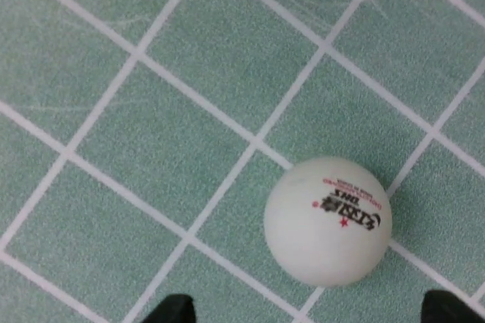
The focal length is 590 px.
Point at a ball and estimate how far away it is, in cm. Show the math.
Location: (328, 224)
Edges: (328, 157), (328, 286)
Span in pixels = 286 − 157 = 129 px
True span ≈ 3.9 cm
Distance = focal length × true span / span in pixels = 590 × 3.9 / 129 = 17.8 cm
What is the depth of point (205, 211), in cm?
20.1
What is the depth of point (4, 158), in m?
0.192
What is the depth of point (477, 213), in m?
0.211
